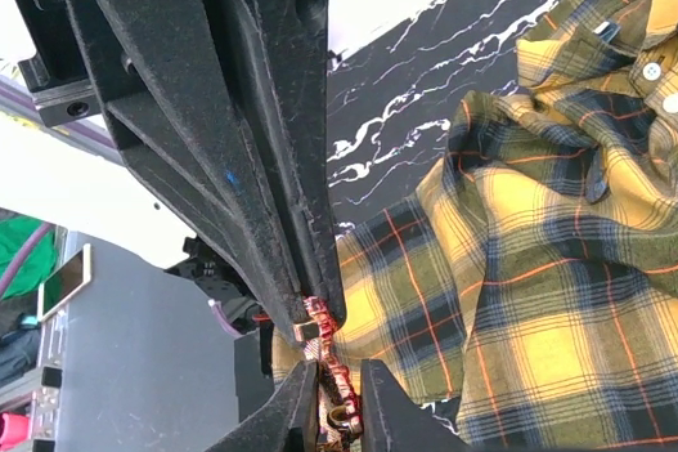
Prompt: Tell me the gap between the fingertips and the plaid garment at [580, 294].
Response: ~296 millimetres.

